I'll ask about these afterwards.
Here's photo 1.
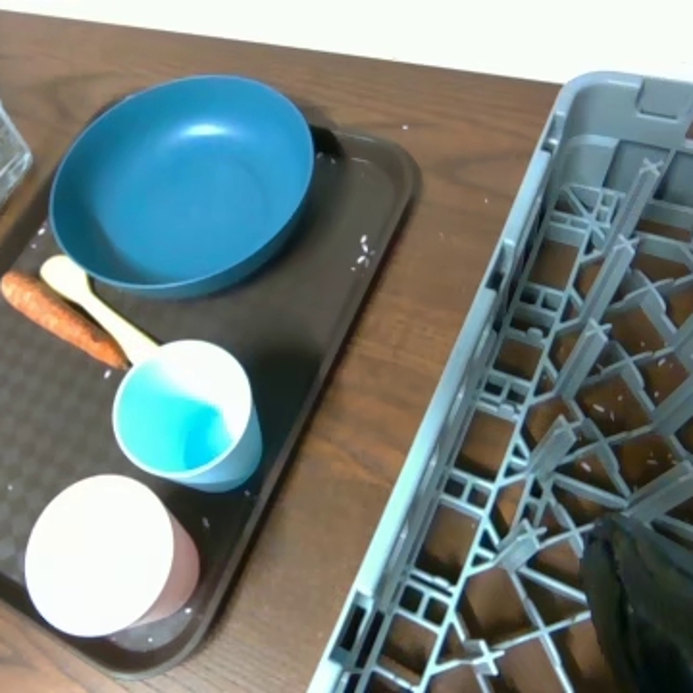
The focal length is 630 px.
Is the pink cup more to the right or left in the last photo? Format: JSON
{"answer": "left"}
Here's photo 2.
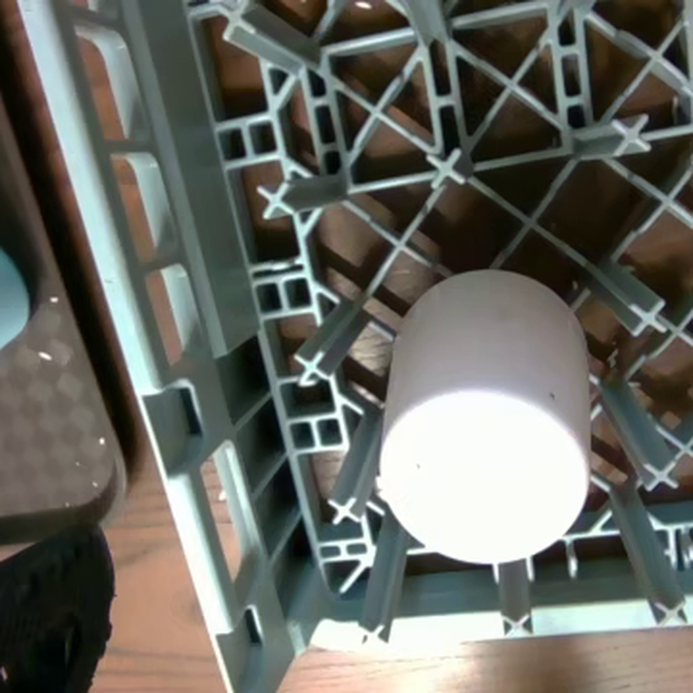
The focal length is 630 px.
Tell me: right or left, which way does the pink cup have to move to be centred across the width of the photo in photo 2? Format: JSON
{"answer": "left"}
